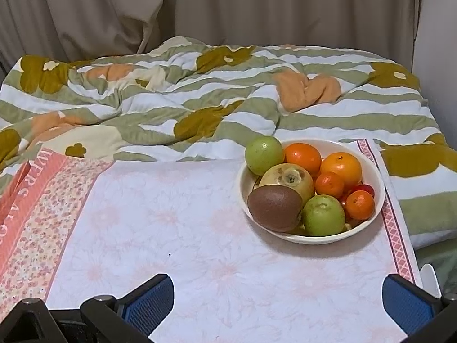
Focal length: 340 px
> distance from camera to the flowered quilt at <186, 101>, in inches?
approx. 40.7 inches
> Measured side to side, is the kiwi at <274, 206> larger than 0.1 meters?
no
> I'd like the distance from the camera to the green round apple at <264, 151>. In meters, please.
approx. 0.446 meters
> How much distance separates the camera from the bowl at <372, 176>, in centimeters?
approx. 46.6 centimeters
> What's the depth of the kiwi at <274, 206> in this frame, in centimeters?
approx. 36.9 centimeters
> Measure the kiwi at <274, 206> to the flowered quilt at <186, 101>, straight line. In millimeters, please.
approx. 794 millimeters
